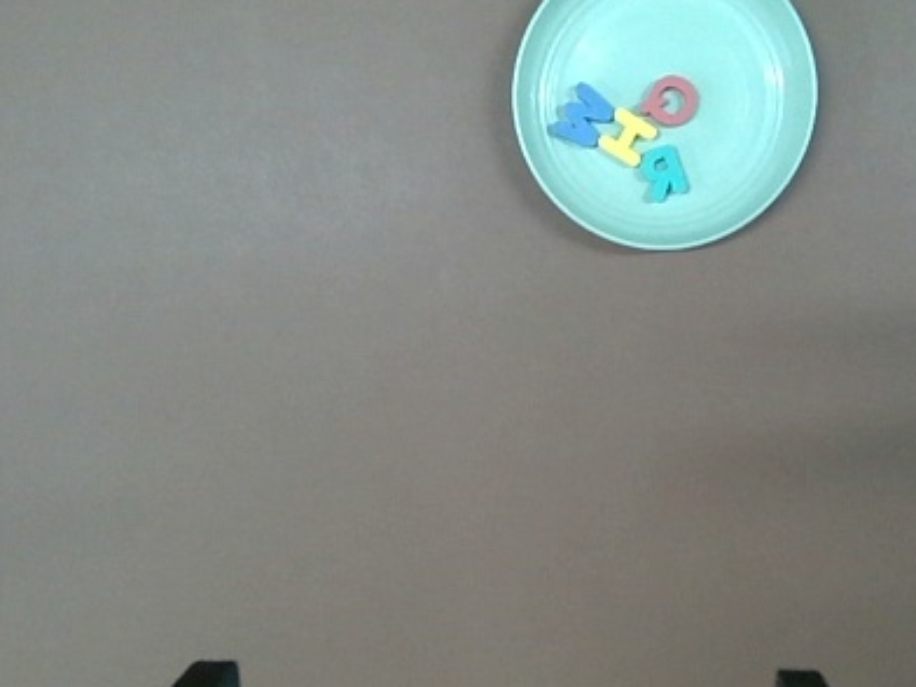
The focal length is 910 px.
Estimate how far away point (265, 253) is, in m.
0.639
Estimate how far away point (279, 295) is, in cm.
64.4
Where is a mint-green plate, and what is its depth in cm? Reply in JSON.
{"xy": [648, 10], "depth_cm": 60.1}
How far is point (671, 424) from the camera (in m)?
0.655
